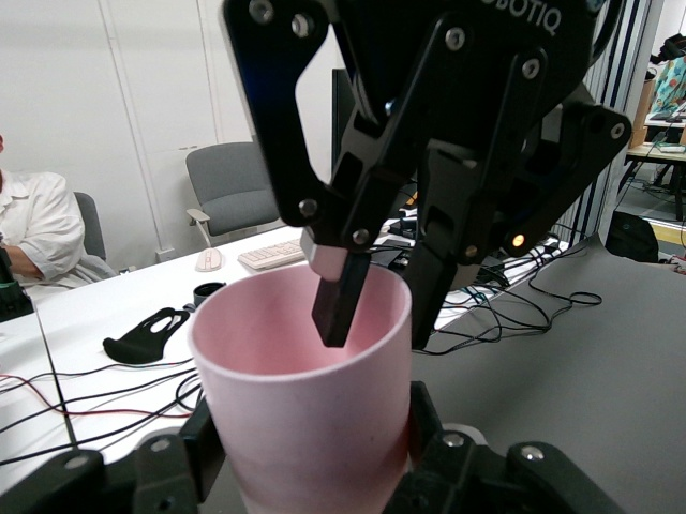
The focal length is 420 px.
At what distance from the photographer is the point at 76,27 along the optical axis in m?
1.684

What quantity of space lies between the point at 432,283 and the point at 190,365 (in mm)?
669

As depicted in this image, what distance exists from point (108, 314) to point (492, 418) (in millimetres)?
794

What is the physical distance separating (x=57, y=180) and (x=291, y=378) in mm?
1451

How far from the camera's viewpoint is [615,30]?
2.947 ft

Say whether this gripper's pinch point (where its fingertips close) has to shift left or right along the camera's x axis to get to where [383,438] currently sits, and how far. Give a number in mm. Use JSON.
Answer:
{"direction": "right", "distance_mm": 21}

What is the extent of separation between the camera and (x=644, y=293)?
2.929 ft

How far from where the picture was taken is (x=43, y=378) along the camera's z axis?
70.9 centimetres

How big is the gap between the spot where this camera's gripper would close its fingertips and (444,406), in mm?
501

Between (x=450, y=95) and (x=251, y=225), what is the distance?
210.4cm

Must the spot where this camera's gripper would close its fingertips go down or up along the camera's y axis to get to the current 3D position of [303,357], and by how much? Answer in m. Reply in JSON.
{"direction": "up", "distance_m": 0.025}

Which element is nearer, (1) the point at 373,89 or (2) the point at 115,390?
(1) the point at 373,89

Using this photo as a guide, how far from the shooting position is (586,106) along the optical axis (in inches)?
5.87

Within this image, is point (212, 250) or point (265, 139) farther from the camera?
point (212, 250)

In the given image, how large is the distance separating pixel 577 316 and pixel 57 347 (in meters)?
1.016

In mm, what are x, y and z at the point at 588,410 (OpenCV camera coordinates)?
(353, 217, 599)

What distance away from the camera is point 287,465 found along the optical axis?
0.108 m

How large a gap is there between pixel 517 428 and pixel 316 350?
0.519 meters

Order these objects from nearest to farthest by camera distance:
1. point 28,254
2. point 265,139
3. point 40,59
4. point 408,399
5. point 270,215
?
point 265,139 < point 408,399 < point 28,254 < point 40,59 < point 270,215

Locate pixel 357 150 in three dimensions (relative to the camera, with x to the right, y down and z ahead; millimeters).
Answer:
(3, -34, 125)

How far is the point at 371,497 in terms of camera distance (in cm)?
12.1

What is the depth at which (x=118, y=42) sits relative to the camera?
1.788 m

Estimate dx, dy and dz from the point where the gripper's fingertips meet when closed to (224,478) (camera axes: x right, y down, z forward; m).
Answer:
(-0.142, 0.209, 0.352)

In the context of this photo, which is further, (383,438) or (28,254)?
(28,254)

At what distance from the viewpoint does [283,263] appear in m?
1.073

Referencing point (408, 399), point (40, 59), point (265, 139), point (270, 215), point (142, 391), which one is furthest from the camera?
point (270, 215)

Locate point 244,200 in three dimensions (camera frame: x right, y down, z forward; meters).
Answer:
(-0.517, -0.310, 2.117)
